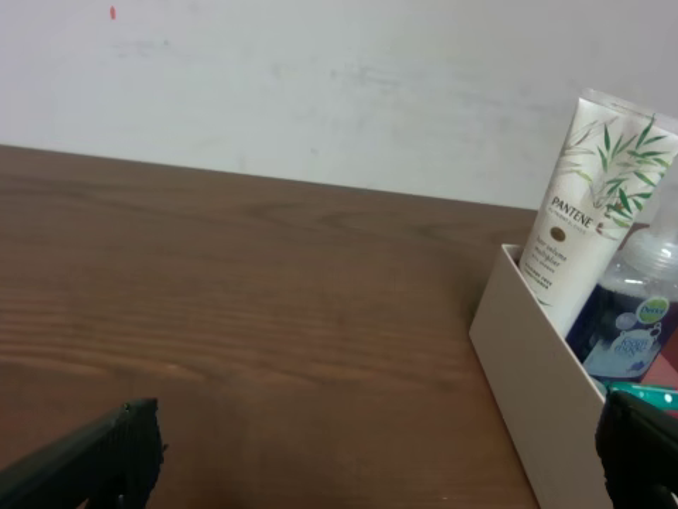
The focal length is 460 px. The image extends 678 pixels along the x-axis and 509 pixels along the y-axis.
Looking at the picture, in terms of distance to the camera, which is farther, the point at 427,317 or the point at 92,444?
the point at 427,317

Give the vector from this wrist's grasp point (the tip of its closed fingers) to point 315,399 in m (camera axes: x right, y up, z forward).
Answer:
(-0.021, -0.064, 0.217)

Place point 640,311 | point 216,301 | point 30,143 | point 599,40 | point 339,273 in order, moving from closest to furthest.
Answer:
point 640,311 → point 216,301 → point 339,273 → point 599,40 → point 30,143

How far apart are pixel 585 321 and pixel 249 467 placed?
250mm

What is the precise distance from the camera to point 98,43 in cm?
51.6

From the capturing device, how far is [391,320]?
1.298 feet

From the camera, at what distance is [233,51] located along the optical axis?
1.720ft

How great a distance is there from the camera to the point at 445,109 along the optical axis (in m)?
0.569

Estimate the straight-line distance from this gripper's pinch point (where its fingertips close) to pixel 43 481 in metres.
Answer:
0.055

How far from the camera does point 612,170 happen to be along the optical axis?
258 millimetres

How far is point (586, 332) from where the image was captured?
12.85 inches

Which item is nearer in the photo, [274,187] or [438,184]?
[274,187]

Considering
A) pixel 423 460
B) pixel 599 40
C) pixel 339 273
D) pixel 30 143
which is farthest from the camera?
pixel 30 143

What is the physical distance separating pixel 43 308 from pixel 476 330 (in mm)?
335

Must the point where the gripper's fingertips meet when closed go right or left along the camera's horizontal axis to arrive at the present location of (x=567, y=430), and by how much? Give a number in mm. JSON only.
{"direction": "right", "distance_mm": 118}

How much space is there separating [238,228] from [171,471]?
10.82 inches

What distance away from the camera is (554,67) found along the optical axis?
1.782 ft

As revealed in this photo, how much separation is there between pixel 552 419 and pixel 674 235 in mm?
156

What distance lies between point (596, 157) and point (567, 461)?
0.575ft

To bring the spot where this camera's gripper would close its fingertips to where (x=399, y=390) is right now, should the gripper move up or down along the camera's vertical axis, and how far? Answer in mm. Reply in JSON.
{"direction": "down", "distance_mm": 65}

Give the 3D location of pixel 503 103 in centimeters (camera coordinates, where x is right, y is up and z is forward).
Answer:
(20.8, 19.0, 56.7)

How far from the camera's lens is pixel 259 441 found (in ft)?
0.918

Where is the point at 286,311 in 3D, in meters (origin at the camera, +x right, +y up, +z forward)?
(-0.043, -0.048, 0.386)

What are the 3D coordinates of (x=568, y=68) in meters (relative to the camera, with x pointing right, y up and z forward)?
(0.283, 0.229, 0.545)

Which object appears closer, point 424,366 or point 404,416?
point 404,416

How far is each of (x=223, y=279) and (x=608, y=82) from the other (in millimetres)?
522

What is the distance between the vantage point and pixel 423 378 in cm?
34.2
